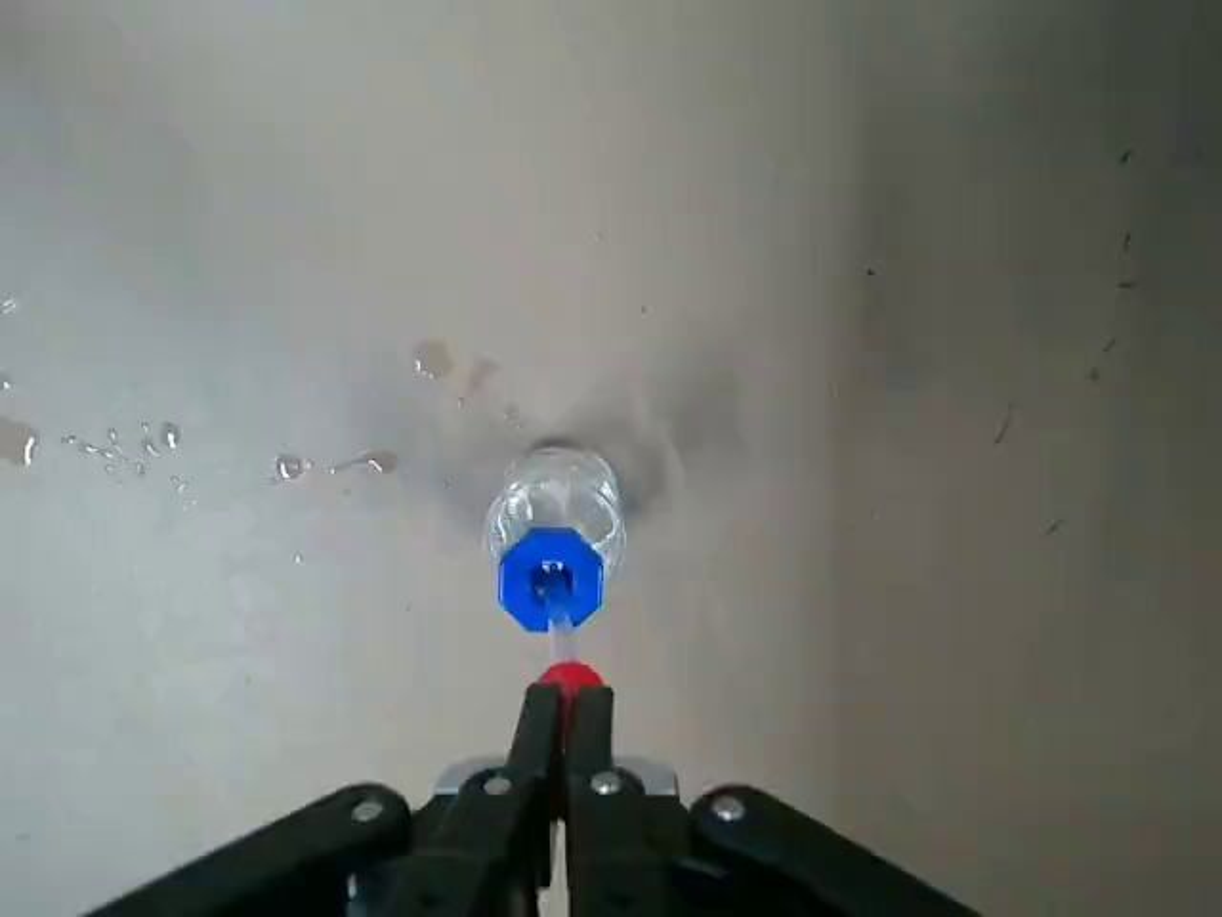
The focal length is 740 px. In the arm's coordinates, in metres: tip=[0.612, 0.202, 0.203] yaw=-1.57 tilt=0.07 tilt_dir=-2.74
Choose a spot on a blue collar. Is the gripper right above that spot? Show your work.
Blue collar: pixel (554, 577)
Where the gripper would land: (581, 578)
Gap right in the picture ~ -0.009 m
Gap up in the picture ~ -0.001 m
Picture right, in the arm's axes = (cos(yaw), sin(yaw)) = (cos(-1.57), sin(-1.57)) = (0.001, -1.000)
Picture up, in the arm's axes = (-sin(yaw), cos(yaw)) = (1.000, 0.001)
Move = gap right * picture right + gap up * picture up = -0.009 * (0.001, -1.000) + (-0.001) * (1.000, 0.001) = (-0.001, 0.009) m
Target = tip + move = (0.612, 0.202) + (-0.001, 0.009) = (0.611, 0.211) m
Distance to move = sqrt((-0.001)**2 + 0.009**2) = 0.009 m
Lined up (within 0.02 m)? 0.009 < 0.02, so yes
